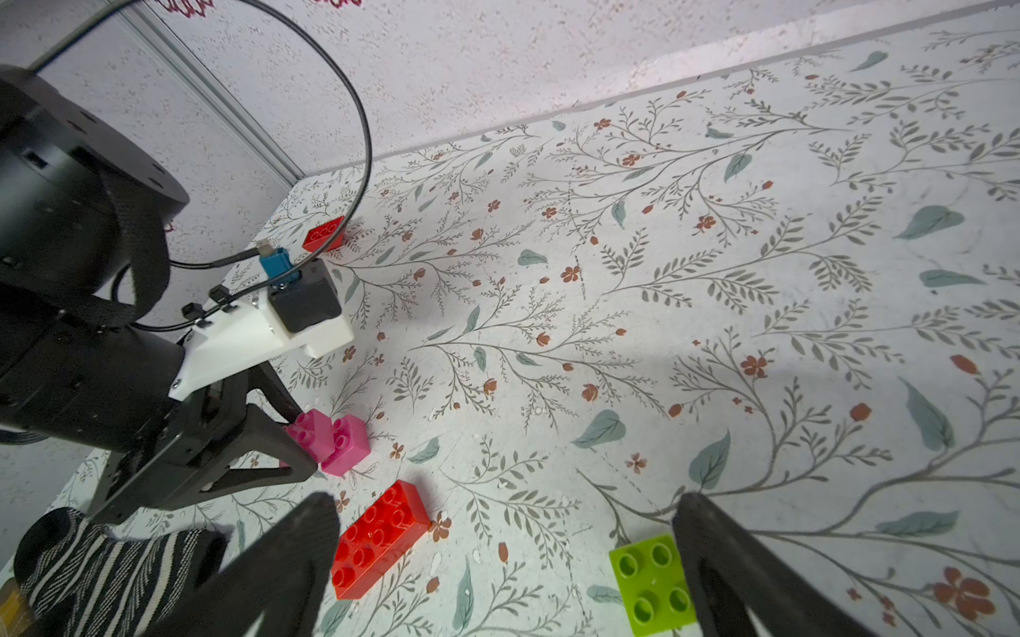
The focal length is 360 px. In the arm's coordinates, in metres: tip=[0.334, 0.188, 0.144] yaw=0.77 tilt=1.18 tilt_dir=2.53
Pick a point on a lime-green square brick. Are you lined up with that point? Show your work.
Lime-green square brick: at (646, 562)
Spot straight below the gripper: (611, 566)
Offset right in the image ≈ 0.021 m
Offset up in the image ≈ 0.000 m
Image right, in the arm's axes = (cos(yaw), sin(yaw)) = (cos(0.77), sin(0.77)) = (0.718, 0.696)
Image up, in the arm's axes = (-sin(yaw), cos(yaw)) = (-0.696, 0.718)
Move = offset right * image right + offset up * image up = 0.021 * (0.718, 0.696) + 0.000 * (-0.696, 0.718) = (0.015, 0.015) m
New position = tip + move = (0.334, 0.188) + (0.015, 0.015) = (0.349, 0.203) m
Distance to move = sqrt(0.015^2 + 0.015^2) = 0.021 m
Lined up (within 0.02 m)? 0.021 >= 0.02, so no
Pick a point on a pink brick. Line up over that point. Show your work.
Pink brick: at (348, 428)
Spot straight below the gripper: (611, 566)
Offset right in the image ≈ -0.187 m
Offset up in the image ≈ 0.090 m
Image right, in the arm's axes = (cos(yaw), sin(yaw)) = (cos(0.77), sin(0.77)) = (0.718, 0.696)
Image up, in the arm's axes = (-sin(yaw), cos(yaw)) = (-0.696, 0.718)
Move = offset right * image right + offset up * image up = -0.187 * (0.718, 0.696) + 0.090 * (-0.696, 0.718) = (-0.197, -0.066) m
New position = tip + move = (0.334, 0.188) + (-0.197, -0.066) = (0.137, 0.122) m
Distance to move = sqrt((-0.197)^2 + (-0.066)^2) = 0.208 m
Lined up to begin with (within 0.02 m)? 0.208 >= 0.02, so no
